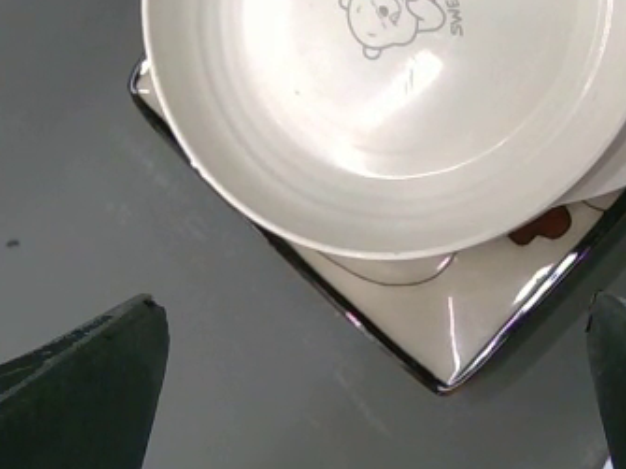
- Tell me the distance from the camera to the surface at 342,34. Answer in cm. Round it.
- 29 centimetres.
- What distance separates the surface at 169,400 from the camera? Answer in cm. Round it.
- 36 centimetres.
- What's the distance from my viewpoint to the surface at 483,270? Answer in cm. Round it.
- 29 centimetres.
